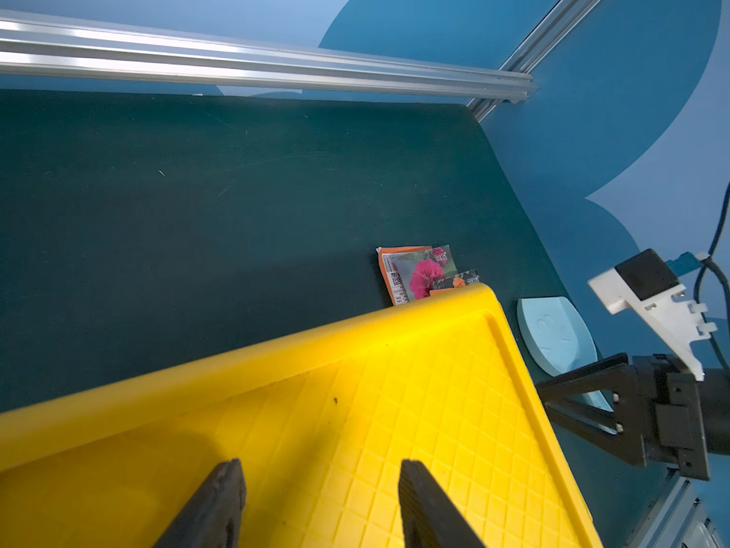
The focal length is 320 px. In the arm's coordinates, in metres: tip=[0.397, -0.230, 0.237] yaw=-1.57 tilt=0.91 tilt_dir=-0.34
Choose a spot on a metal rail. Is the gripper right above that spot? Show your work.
Metal rail: pixel (133, 56)
Going straight down, the gripper lands at: (297, 447)
Gap right in the image: about -0.123 m
Gap up in the image: about 0.310 m
Image right, in the arm's axes = (cos(yaw), sin(yaw)) = (cos(-1.57), sin(-1.57)) = (0.001, -1.000)
Image up, in the arm's axes = (-sin(yaw), cos(yaw)) = (1.000, 0.001)
Move = gap right * image right + gap up * image up = -0.123 * (0.001, -1.000) + 0.310 * (1.000, 0.001) = (0.310, 0.123) m
Goal = tip + move = (0.397, -0.230) + (0.310, 0.123) = (0.707, -0.107) m
Length of the move = sqrt(0.310^2 + 0.123^2) = 0.334 m
Lined up (within 0.02 m)? 0.334 >= 0.02, so no
